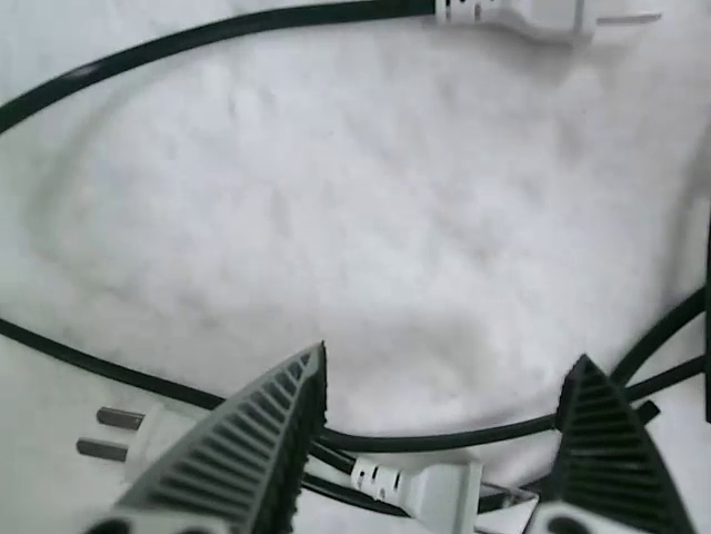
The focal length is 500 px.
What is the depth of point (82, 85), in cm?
14.4
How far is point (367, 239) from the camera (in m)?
0.145
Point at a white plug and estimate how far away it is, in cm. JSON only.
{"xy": [549, 21], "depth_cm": 12.3}
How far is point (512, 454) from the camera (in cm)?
15.0
